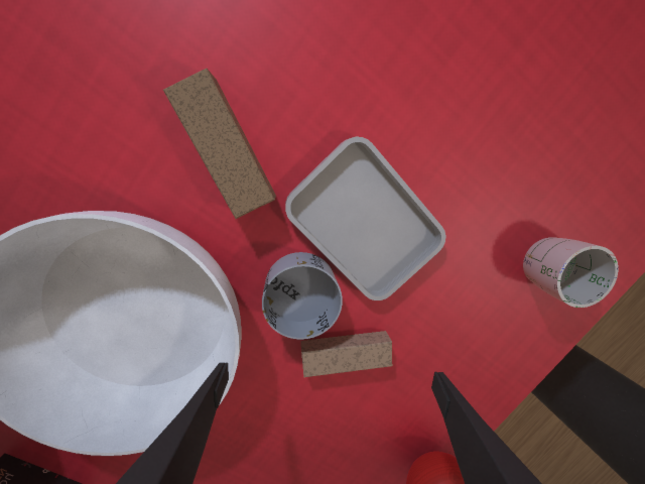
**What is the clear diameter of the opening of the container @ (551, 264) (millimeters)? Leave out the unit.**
39

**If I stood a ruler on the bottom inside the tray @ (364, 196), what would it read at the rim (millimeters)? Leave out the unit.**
10

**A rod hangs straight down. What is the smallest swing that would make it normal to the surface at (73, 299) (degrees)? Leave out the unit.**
0

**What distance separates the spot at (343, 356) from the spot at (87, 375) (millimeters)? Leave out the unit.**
174

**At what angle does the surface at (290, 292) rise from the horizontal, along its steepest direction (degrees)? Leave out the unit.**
0

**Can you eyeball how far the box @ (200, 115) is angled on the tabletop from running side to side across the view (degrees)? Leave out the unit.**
65

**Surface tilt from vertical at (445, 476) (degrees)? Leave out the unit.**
14

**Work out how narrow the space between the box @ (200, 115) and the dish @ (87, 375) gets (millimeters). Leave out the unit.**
25

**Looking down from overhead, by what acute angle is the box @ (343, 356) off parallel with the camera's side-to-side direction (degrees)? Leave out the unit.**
4

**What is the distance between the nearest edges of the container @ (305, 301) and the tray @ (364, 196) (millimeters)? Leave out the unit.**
4

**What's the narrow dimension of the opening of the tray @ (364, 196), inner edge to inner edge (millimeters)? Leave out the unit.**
63

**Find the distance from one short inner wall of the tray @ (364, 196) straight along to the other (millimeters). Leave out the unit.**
91

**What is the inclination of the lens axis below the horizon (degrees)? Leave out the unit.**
75

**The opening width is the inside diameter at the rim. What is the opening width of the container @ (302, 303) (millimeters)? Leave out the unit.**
48

